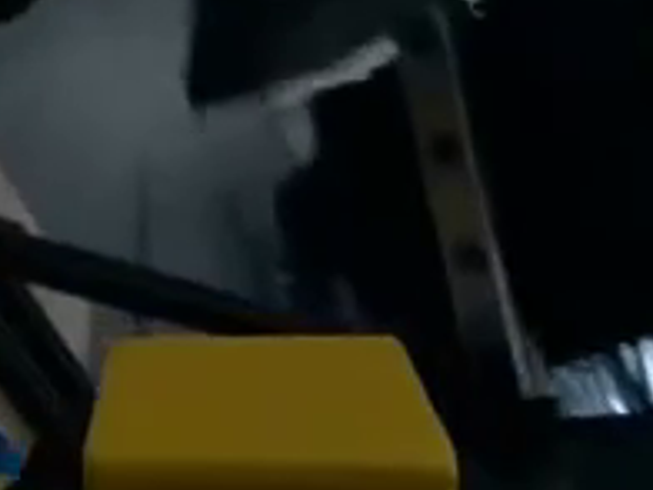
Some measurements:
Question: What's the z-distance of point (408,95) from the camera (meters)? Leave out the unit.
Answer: 0.204

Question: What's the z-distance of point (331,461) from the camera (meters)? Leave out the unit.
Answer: 0.089

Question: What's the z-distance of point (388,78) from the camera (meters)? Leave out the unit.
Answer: 0.209

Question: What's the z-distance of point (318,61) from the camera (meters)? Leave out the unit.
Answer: 0.151

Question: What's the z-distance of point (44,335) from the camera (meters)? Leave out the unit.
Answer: 0.686

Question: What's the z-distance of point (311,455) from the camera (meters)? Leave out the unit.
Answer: 0.090

